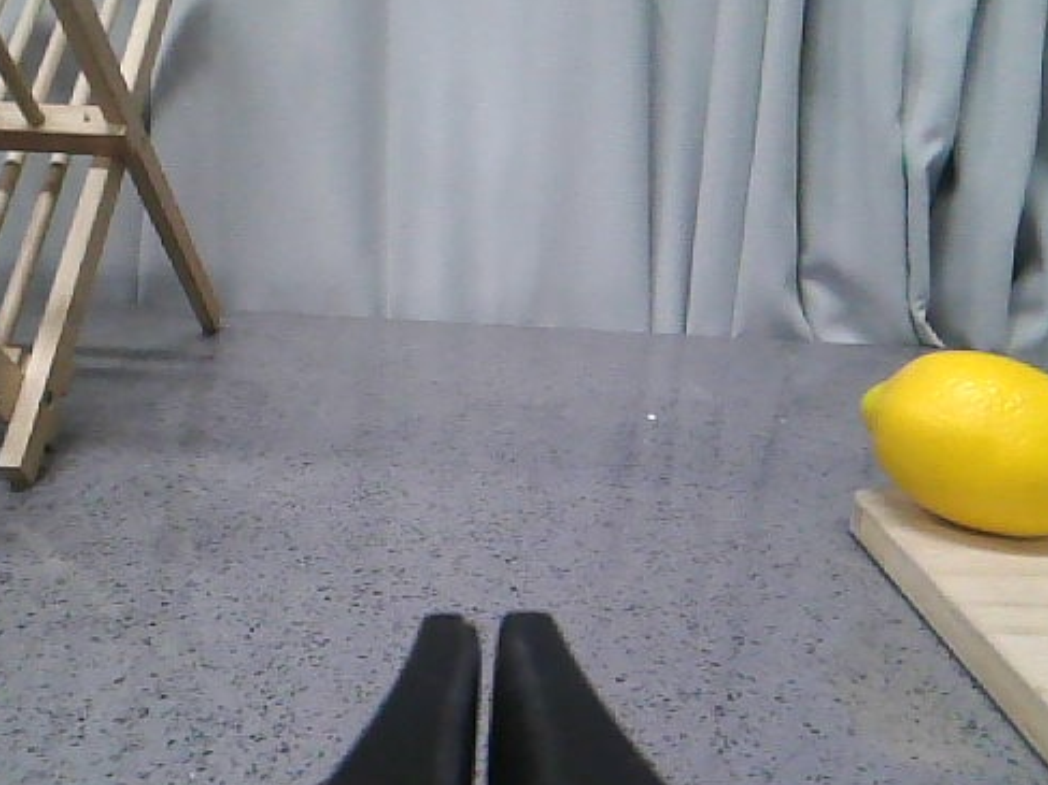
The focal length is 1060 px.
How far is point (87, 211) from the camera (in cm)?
51.5
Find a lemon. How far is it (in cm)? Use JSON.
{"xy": [978, 435], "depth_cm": 37.3}
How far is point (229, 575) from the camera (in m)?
0.382
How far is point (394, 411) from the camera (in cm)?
57.2
